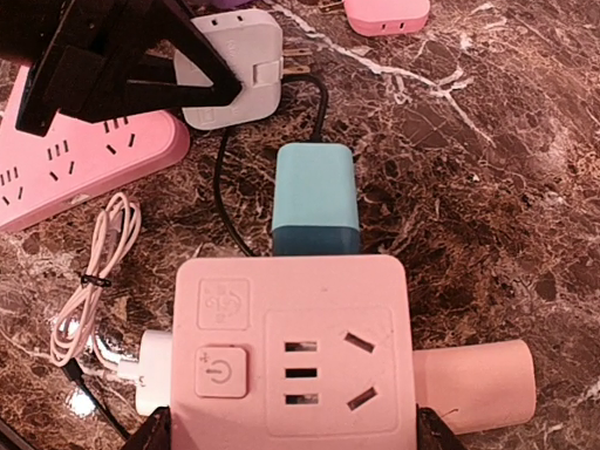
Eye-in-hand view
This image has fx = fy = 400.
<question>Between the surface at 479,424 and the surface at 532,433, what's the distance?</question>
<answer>Approximately 14.5 cm.</answer>
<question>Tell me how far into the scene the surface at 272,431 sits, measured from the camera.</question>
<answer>Approximately 8.3 cm.</answer>
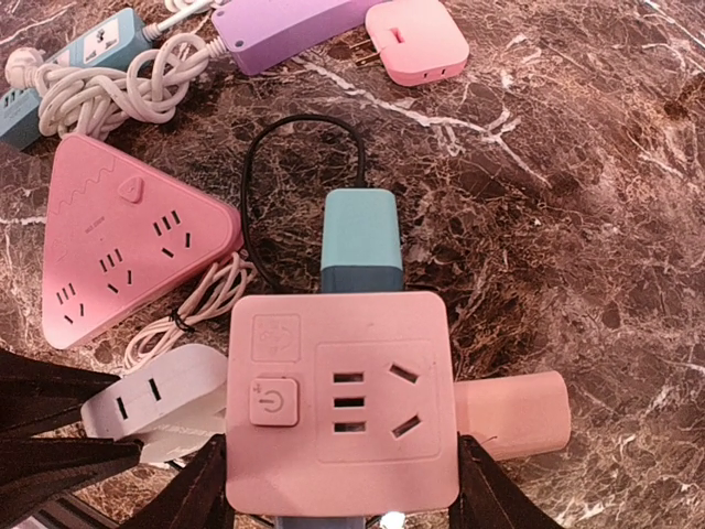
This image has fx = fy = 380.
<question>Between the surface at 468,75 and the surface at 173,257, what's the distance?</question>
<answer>Approximately 21.4 cm.</answer>
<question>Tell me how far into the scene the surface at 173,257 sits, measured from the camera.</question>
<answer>Approximately 18.6 cm.</answer>
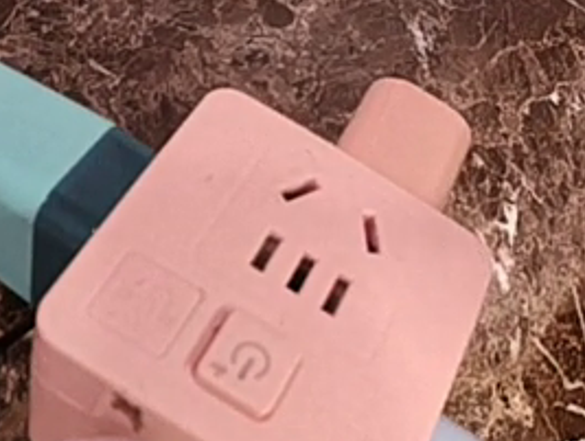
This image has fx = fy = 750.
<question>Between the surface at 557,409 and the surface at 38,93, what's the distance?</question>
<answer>Approximately 26.0 cm.</answer>
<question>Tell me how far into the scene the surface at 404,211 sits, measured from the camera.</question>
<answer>Approximately 12.8 cm.</answer>
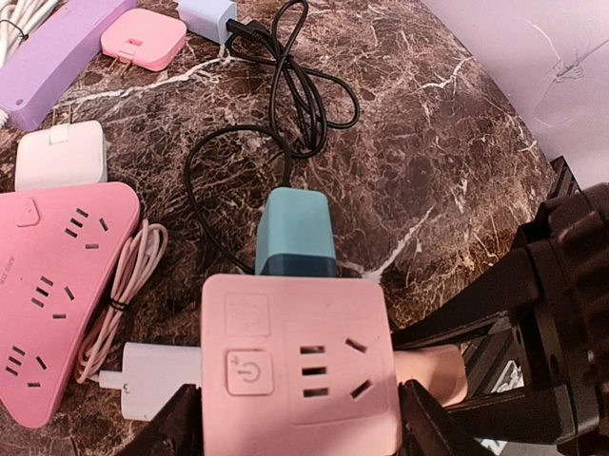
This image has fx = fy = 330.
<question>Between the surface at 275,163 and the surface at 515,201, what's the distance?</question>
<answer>Approximately 29.9 cm.</answer>
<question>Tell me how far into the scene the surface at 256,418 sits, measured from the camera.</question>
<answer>Approximately 7.6 cm.</answer>
